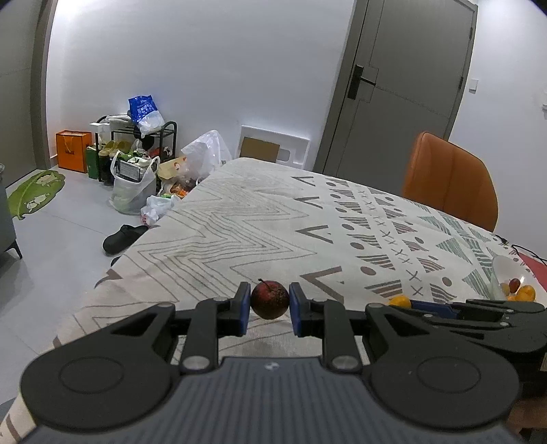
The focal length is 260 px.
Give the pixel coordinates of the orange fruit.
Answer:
(400,301)

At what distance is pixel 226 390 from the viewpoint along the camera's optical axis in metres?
0.049

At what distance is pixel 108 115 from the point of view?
142.7 centimetres

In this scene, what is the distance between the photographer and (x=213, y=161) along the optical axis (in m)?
1.491

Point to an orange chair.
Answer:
(451, 179)

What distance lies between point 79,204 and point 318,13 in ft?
6.606

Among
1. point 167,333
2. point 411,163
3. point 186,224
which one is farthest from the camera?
point 411,163

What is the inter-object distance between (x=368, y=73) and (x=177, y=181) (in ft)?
4.666

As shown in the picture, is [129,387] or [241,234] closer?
[129,387]

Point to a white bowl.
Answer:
(503, 270)

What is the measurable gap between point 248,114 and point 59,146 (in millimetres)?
1715

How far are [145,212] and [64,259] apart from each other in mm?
557

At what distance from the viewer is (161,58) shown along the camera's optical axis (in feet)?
4.436

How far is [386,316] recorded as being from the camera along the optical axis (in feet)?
0.287

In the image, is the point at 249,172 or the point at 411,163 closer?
the point at 249,172

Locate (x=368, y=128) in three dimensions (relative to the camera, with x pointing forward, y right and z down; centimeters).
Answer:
(148.5, 62.9, -65.1)

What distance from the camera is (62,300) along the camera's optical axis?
828 mm

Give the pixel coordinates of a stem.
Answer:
(264, 282)

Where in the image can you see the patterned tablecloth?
[260,225]

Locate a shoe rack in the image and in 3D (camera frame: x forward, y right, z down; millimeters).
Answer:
(137, 150), at (1488, -902, -521)

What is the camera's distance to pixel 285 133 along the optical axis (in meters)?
1.575

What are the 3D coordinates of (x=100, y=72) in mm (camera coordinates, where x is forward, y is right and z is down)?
(1388, -1357, -1238)

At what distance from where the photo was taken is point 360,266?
0.256 metres
